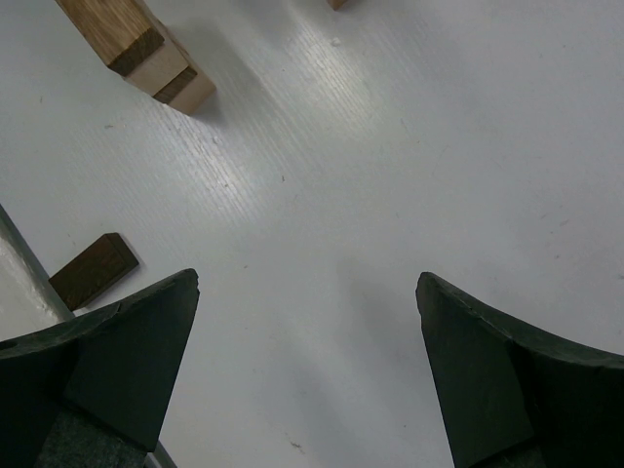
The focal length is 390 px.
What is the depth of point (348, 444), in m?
0.28
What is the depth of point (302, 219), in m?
0.27
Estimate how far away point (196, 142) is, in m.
0.28
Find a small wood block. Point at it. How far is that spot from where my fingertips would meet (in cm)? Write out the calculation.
Where the fingertips would meet: at (306, 279), depth ≈ 14.9 cm
Small wood block: at (107, 260), depth ≈ 27.4 cm
Forward = object depth − fingertip depth = 27.4 − 14.9 = 12.5 cm
Right of the fingertips ≈ -14.7 cm
Down from the fingertips ≈ 0.2 cm
Straight-line distance = √(forward² + right² + down²) = √(12.5² + (-14.7)² + 0.2²) = 19.3 cm
